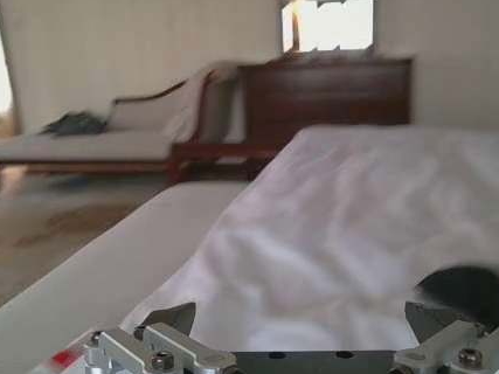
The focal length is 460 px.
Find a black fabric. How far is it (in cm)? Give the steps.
Position in the image: (76, 123)
Opposite edges: (45, 125), (106, 121)
Size in pixels = sqrt((106 - 45)^2 + (125 - 121)^2) = 61 px
True size: about 48.7 cm
Depth = focal length * true size / size in pixels = 460 * 48.7 / 61 = 367.2 cm
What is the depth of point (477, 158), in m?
1.12
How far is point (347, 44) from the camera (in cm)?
338.9
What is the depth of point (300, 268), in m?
0.58
